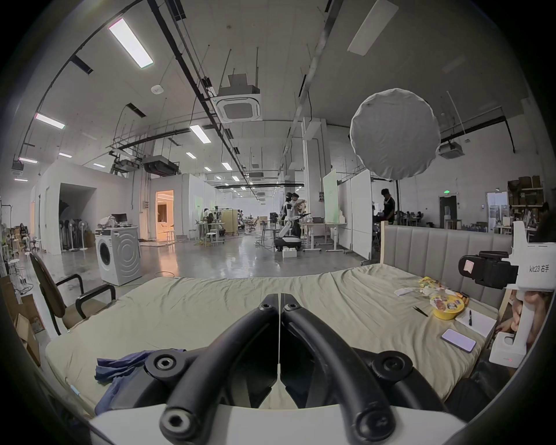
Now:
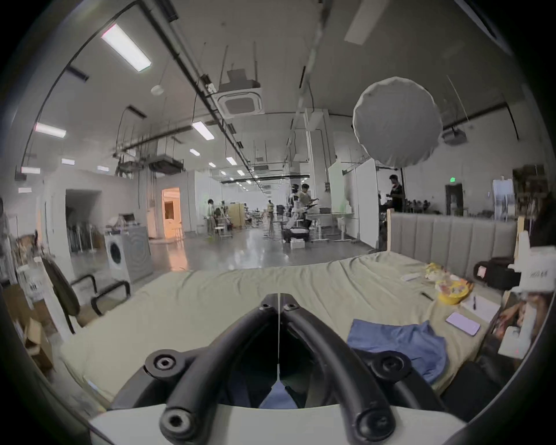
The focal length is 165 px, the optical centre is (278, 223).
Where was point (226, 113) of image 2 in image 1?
[224, 117]
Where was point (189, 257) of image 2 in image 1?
[180, 262]
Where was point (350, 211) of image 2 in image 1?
[343, 222]
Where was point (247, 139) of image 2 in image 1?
[243, 145]
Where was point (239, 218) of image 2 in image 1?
[232, 224]
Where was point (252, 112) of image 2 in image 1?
[250, 118]
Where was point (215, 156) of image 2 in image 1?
[210, 161]
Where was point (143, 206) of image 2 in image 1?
[136, 207]
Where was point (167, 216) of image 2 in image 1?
[159, 219]
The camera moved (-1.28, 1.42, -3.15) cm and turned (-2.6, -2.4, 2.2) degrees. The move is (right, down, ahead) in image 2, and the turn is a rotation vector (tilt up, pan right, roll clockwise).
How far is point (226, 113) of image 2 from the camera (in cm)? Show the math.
Same point in image 1: (224, 117)
Lens distortion: too large to triangulate
Depth ≈ 313.5 cm
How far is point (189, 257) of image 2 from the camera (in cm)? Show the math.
Same point in image 1: (180, 262)
Lens distortion: too large to triangulate
Depth ≈ 344.1 cm
